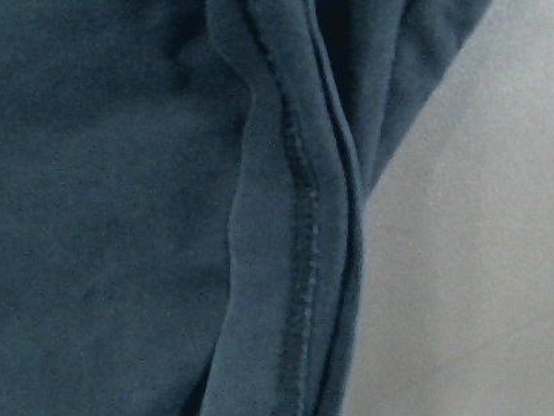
<question>The surface at x=451, y=358 from the surface at x=205, y=54, distance in cm? A rough figure will do.</question>
<answer>10 cm.</answer>
<question>Is it more than 7 cm from the camera to the surface at x=463, y=374?</question>
<answer>Yep.</answer>
<question>Q: distance between the surface at x=553, y=260 and the surface at x=76, y=255 in cm? A rough figure will do.</question>
<answer>13 cm.</answer>
<question>So how far away from us is the surface at x=205, y=54 in this picture in cm? A rough figure will do.</question>
<answer>17 cm.</answer>
<question>From this vantage point, how far off is the surface at x=553, y=260 in cm? A rough figure will do.</question>
<answer>17 cm.</answer>
<question>Calculate the distance from the surface at x=463, y=374 to the surface at x=83, y=369. Answer in cm. A rough figure will do.</question>
<answer>10 cm.</answer>
<question>What's the distance from my viewpoint to the surface at x=533, y=237 in cm? A rough figure will do.</question>
<answer>17 cm.</answer>
<question>Check whether the distance from the camera to the surface at x=83, y=369 exceeds 24 cm.</question>
<answer>Nope.</answer>
